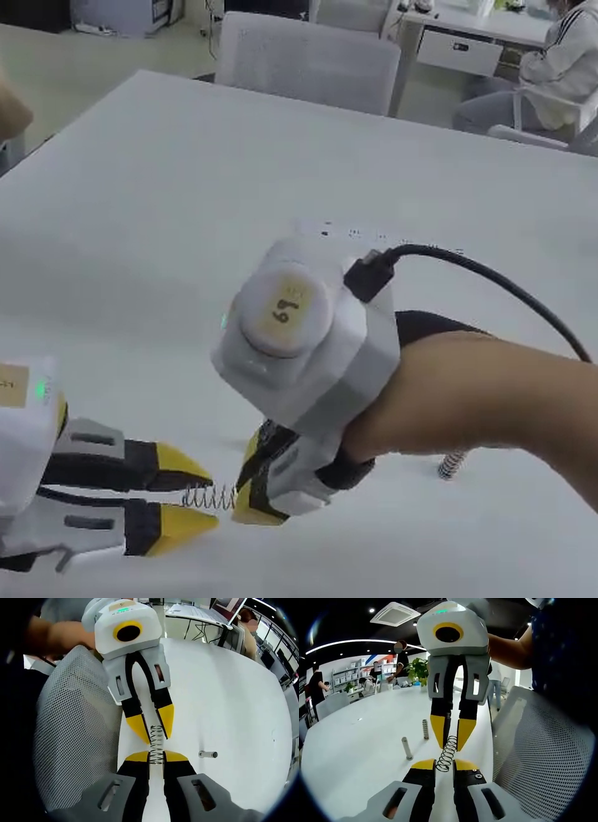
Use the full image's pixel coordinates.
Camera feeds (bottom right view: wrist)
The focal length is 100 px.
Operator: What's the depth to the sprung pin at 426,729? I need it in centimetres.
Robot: It's roughly 25.8 centimetres from the lens.
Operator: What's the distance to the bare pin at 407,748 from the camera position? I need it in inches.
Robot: 7.2 inches or so.
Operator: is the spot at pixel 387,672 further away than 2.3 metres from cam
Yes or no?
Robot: yes
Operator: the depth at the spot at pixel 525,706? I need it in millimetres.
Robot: Close to 207 millimetres.
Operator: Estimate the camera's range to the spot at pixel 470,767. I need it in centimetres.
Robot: Roughly 8.5 centimetres.
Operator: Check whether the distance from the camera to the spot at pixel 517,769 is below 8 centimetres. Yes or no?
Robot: no
